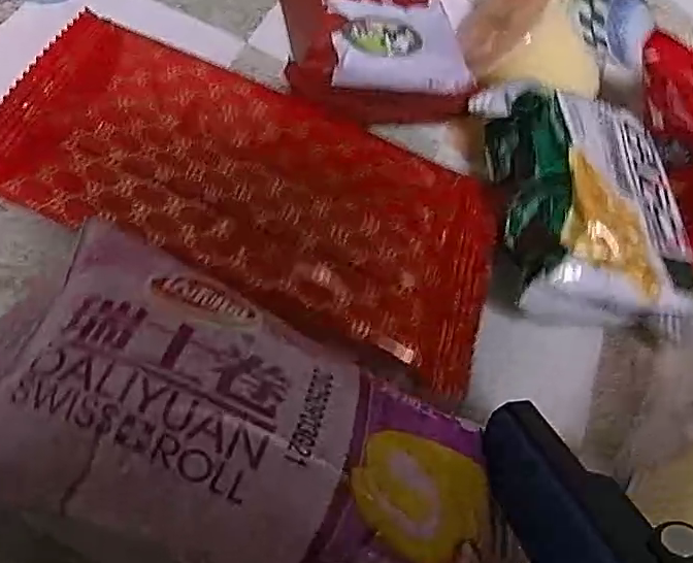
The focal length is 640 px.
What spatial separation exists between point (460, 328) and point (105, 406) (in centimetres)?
8.0

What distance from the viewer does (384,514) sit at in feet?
0.30

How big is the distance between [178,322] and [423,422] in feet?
0.15

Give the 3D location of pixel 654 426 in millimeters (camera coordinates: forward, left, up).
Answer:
(155, -85, -40)

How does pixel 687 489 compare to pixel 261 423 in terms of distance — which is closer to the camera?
pixel 261 423

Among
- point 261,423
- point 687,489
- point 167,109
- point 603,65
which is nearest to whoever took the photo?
point 261,423

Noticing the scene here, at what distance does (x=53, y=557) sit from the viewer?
0.10 metres

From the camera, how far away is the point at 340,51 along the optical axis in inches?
5.65

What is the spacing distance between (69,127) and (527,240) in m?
0.11

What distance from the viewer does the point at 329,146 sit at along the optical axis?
0.14m

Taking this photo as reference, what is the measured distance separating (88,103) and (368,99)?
2.69 inches

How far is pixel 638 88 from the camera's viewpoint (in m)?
0.21

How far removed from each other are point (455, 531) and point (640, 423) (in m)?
0.08

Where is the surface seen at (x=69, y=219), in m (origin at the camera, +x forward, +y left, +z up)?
(0.123, 0.057, 0.013)

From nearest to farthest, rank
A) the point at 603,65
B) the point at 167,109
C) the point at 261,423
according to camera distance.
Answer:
the point at 261,423, the point at 167,109, the point at 603,65

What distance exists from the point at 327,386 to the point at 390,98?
3.26 inches

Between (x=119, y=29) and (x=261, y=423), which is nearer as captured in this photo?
(x=261, y=423)

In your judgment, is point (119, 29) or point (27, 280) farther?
point (119, 29)

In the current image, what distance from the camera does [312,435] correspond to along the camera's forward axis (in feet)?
0.30

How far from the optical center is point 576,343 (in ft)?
0.52

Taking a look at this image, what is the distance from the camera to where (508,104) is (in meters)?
0.15

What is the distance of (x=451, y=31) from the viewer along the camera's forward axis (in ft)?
0.52

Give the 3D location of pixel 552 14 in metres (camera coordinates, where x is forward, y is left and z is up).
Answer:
(0.158, -0.059, 0.070)
